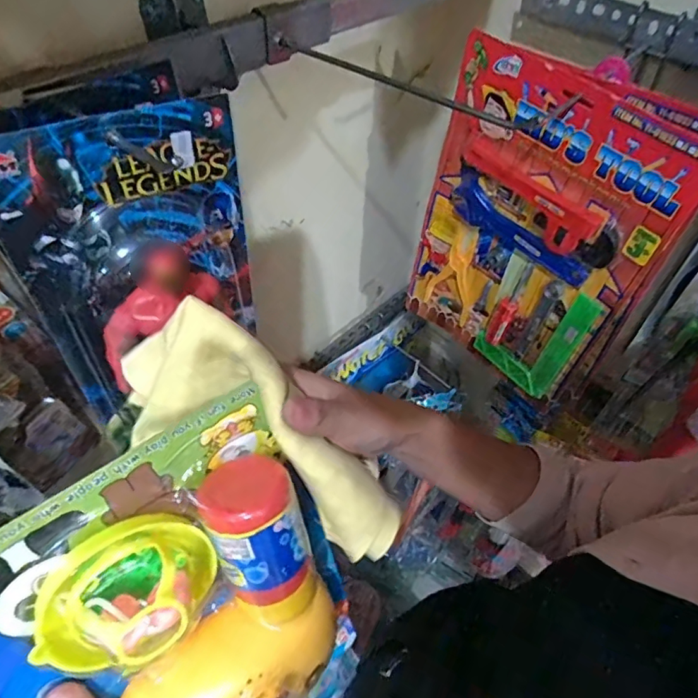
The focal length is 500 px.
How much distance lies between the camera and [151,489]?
24.7 centimetres

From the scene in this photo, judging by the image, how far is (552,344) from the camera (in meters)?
0.568

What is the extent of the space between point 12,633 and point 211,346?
0.154 m

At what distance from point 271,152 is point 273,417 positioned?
0.407 metres

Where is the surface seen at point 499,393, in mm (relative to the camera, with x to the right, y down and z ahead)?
(242, 72, 792)

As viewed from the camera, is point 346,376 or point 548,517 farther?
point 346,376

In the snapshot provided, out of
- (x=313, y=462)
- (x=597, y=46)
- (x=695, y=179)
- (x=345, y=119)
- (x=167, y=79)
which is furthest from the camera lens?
(x=345, y=119)

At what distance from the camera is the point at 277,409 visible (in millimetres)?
256

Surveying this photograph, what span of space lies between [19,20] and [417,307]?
534 mm

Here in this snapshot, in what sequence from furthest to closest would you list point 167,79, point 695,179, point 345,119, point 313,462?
point 345,119
point 695,179
point 167,79
point 313,462

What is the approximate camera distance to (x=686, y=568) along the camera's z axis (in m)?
0.229

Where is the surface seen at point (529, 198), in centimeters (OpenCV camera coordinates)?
(18.3, -15.2, 50.5)

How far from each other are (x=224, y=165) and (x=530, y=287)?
14.89 inches

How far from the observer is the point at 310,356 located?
2.797 feet

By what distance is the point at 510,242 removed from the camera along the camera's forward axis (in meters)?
0.553

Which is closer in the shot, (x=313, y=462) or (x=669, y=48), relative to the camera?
(x=313, y=462)

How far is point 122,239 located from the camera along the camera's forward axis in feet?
1.075

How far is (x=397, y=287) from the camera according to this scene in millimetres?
938

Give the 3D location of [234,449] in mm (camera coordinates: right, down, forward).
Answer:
(-63, 55, 276)

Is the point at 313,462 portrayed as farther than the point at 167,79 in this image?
No

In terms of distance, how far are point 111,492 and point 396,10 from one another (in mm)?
586

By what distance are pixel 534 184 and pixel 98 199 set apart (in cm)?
39.0

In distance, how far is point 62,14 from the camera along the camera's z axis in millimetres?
373
